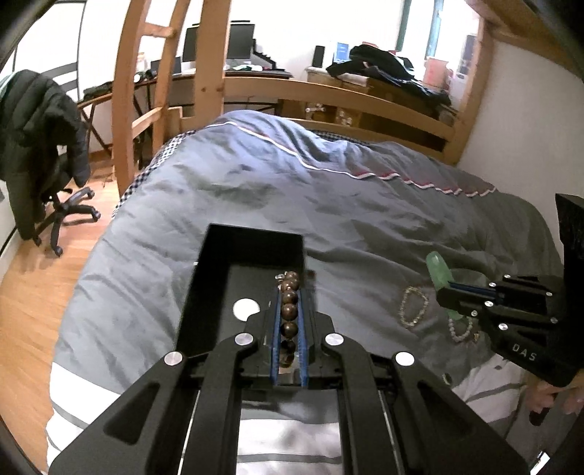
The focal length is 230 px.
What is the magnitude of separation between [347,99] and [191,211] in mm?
677

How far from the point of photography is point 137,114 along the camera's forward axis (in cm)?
123.2

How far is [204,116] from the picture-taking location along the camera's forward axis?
0.635 m

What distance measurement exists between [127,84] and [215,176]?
1.054 feet

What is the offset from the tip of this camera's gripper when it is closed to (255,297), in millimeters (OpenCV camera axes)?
(-44, 34, 146)

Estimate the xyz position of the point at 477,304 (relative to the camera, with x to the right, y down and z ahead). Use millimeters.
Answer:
(145, 48, 125)

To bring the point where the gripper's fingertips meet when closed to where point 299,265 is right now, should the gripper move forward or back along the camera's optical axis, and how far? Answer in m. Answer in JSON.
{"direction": "forward", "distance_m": 0.139}

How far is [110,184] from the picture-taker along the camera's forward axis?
4.185 feet

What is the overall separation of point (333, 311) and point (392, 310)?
9.0 cm

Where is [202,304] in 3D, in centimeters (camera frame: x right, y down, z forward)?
(-9.9, 7.0, 23.5)

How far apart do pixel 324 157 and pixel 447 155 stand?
2.571 ft

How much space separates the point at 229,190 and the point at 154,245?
0.141 meters

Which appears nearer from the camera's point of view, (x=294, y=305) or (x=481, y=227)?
(x=294, y=305)

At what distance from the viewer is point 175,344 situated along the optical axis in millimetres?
156

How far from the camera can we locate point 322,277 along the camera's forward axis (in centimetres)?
31.2

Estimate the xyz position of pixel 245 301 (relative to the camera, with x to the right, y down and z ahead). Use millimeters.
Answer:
(-56, 71, 267)

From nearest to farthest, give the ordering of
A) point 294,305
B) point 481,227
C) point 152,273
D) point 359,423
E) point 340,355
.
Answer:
point 359,423 < point 340,355 < point 294,305 < point 152,273 < point 481,227

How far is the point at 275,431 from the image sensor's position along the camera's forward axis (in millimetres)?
165

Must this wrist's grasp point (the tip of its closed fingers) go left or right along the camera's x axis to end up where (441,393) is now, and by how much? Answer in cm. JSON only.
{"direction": "right", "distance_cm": 4.7}

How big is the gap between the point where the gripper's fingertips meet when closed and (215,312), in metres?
0.158

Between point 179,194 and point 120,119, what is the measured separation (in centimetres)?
29.4

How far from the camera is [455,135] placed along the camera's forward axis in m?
0.762

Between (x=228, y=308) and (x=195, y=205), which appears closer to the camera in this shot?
(x=228, y=308)

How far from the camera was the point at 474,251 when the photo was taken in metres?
0.399

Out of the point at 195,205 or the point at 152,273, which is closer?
the point at 152,273

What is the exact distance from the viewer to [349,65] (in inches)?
29.29

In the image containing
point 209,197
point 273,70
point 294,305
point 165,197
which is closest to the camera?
point 294,305
